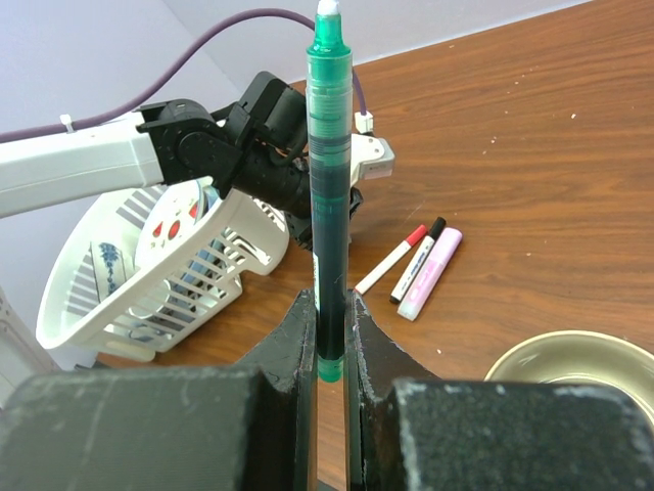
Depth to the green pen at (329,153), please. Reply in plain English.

About 8.9 centimetres.

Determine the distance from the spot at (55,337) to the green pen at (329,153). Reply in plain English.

Around 64.8 centimetres, point to point.

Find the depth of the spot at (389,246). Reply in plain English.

About 52.9 centimetres from the camera.

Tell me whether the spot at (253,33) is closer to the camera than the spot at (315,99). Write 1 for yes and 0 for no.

0

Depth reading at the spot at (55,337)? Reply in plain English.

Around 57.5 centimetres.

